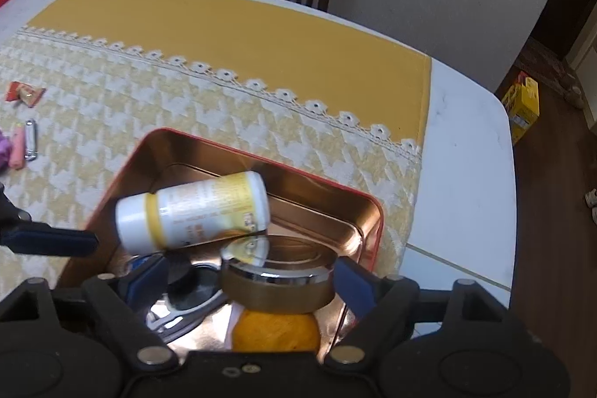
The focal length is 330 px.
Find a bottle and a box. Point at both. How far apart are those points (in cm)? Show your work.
Bottle: pixel (193, 213), depth ≈ 21.2 cm
Box: pixel (172, 154), depth ≈ 25.6 cm
Gap across the image ≈ 5.1 cm
Depth gap = 25.6 − 21.2 = 4.4 cm
Total distance = √(gap across the image² + depth gap²) = √(5.1² + 4.4²) = 6.7 cm
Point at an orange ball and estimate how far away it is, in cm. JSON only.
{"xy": [277, 329], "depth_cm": 14.3}
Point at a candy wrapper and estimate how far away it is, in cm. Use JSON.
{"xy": [25, 92], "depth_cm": 33.1}
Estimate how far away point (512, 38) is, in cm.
73.8
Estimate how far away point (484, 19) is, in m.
0.750
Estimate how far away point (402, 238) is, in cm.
25.1
